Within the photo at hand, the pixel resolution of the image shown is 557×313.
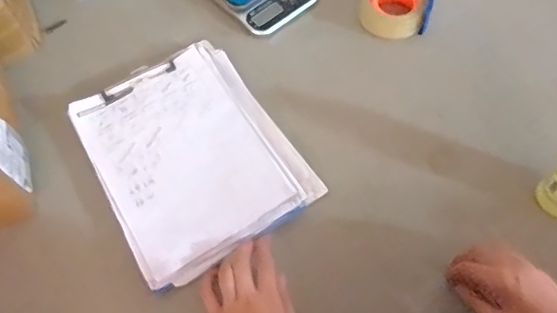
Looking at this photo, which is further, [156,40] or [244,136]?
[156,40]

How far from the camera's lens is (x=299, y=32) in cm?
76.7

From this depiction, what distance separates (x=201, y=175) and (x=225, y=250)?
10.6cm

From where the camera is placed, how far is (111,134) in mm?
665

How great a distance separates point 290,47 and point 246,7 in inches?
3.88

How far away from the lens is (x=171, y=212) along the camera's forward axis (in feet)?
2.007

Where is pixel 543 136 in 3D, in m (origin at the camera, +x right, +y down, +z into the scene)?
(0.353, -0.027, 0.655)

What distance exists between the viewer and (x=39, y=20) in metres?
0.796

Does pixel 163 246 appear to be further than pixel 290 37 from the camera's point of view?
No

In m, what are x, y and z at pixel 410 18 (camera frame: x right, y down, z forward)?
(0.203, -0.213, 0.739)

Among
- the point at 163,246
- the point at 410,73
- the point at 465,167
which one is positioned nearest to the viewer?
the point at 163,246

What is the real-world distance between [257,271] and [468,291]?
233 mm

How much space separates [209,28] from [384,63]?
11.19 inches

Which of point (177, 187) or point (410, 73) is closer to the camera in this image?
point (177, 187)

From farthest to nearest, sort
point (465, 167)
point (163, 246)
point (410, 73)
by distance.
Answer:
point (410, 73), point (465, 167), point (163, 246)

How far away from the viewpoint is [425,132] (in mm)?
683

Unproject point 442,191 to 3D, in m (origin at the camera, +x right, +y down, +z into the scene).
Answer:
(0.216, 0.046, 0.647)

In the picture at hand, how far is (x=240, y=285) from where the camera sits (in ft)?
1.820

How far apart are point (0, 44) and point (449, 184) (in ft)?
2.209

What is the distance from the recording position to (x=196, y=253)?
0.589 m

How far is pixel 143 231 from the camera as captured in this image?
0.597 metres

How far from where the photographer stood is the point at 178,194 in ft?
2.048

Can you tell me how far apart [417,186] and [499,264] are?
161 millimetres
